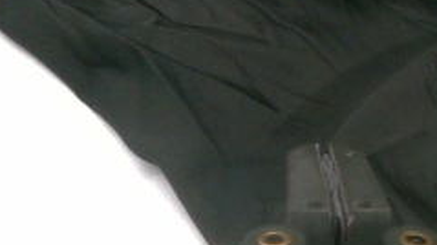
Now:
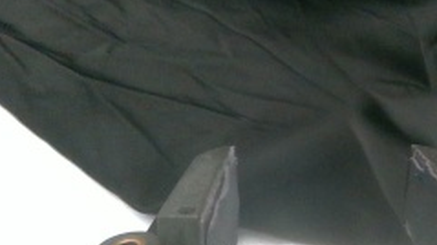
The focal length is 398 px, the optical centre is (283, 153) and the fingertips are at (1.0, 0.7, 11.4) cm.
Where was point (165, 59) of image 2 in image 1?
[210, 39]
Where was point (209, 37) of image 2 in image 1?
[253, 24]
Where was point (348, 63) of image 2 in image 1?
[387, 65]
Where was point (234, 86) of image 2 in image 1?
[276, 77]
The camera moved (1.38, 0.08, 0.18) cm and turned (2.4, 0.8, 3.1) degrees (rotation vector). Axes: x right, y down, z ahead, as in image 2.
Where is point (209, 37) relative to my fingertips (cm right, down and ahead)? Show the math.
In image 1: (253, 24)
Lens distortion: small
Without the rotation = (253, 24) rotated by (-2.4, -0.8, -3.1) degrees = (241, 44)
Disparity in x = 241 - 209 = 32 px
Pixels from centre = 241 - 283 = -42 px
Depth = (focal length · move right - pixels from centre · move ahead) / disparity = (398 · 1.38 - (-42) · 0.18) / 32 = (549.24 - (-7.56)) / 32 = 556.8 / 32 = 17.4 cm
Right of the camera = (x - centre x) · depth / focal length = (209 - 283) · 17.4 / 398 = -3.2 cm
Down from the camera = (y - centre y) · depth / focal length = (37 - 153) · 17.4 / 398 = -5.1 cm
Offset = (right, down, depth) - fingertips = (-3.2, -5.1, 17.4) - (1.0, 0.7, 11.4) = (-4.2, -5.8, 6.0) cm
Is that point where the fingertips would close? no
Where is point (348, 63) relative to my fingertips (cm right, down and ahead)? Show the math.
In image 1: (387, 65)
Lens distortion: small
Without the rotation = (387, 65) rotated by (-2.4, -0.8, -3.1) degrees = (376, 77)
Disparity in x = 376 - 348 = 28 px
Pixels from centre = 376 - 283 = 93 px
Depth = (focal length · move right - pixels from centre · move ahead) / disparity = (398 · 1.38 - 93 · 0.18) / 28 = (549.24 - 16.74) / 28 = 532.5 / 28 = 19.0 cm
Right of the camera = (x - centre x) · depth / focal length = (348 - 283) · 19.0 / 398 = 3.1 cm
Down from the camera = (y - centre y) · depth / focal length = (63 - 153) · 19.0 / 398 = -4.3 cm
Offset = (right, down, depth) - fingertips = (3.1, -4.3, 19.0) - (1.0, 0.7, 11.4) = (2.1, -5.0, 7.6) cm
Is that point where the fingertips would close? no
